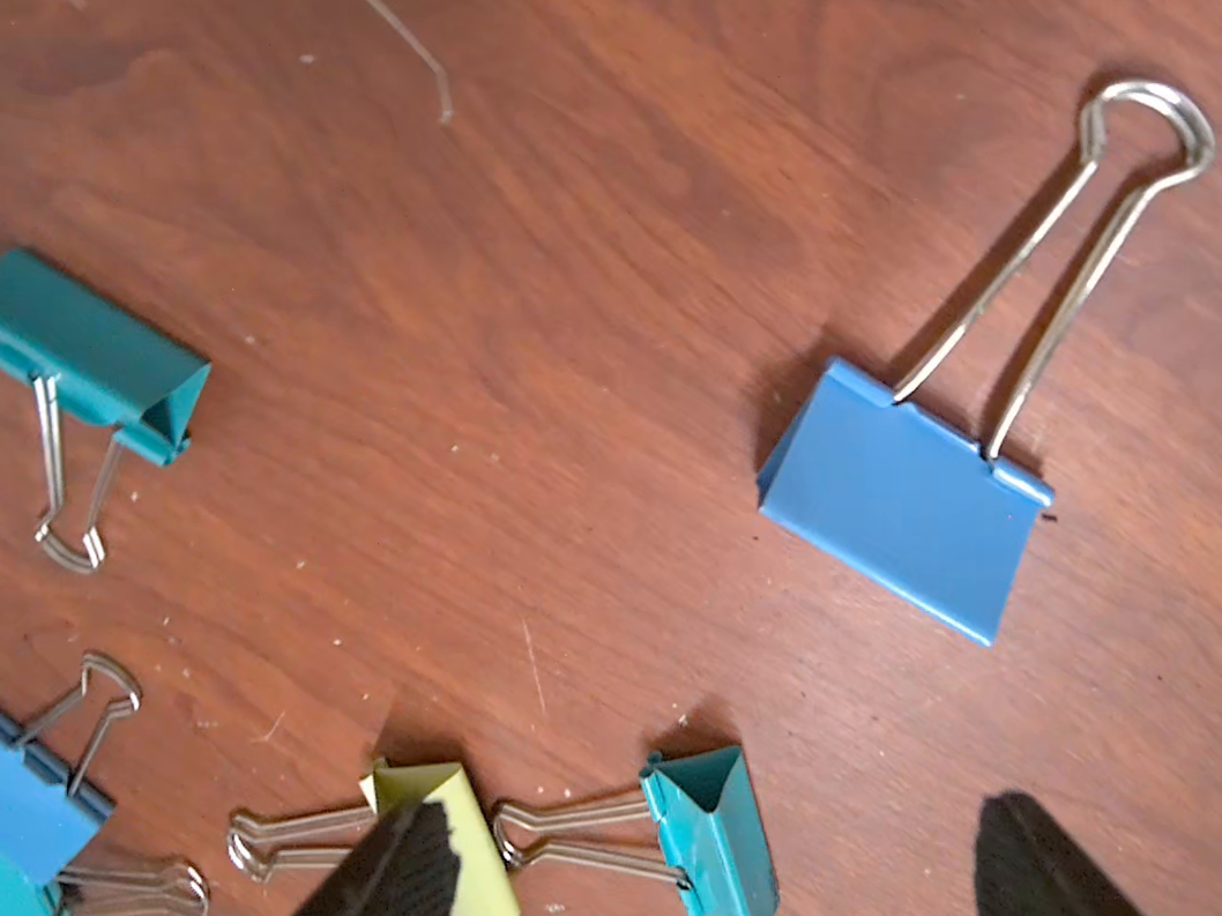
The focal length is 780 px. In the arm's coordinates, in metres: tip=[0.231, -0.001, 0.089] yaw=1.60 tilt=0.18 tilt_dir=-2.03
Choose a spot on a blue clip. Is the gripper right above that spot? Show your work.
Blue clip: pixel (907, 503)
Where the gripper would land: (788, 502)
Offset right in the image ≈ 0.024 m
Offset up in the image ≈ 0.011 m
Image right, in the arm's axes = (cos(yaw), sin(yaw)) = (cos(1.60), sin(1.60)) = (-0.029, 1.000)
Image up, in the arm's axes = (-sin(yaw), cos(yaw)) = (-1.000, -0.029)
Move = offset right × image right + offset up × image up = 0.024 × (-0.029, 1.000) + 0.011 × (-1.000, -0.029) = (-0.012, 0.024) m
Goal = tip + move = (0.231, -0.001) + (-0.012, 0.024) = (0.219, 0.023) m
Length of the move = √((-0.012)² + 0.024²) = 0.027 m
Lined up (within 0.02 m)? 0.027 ≥ 0.02, so no
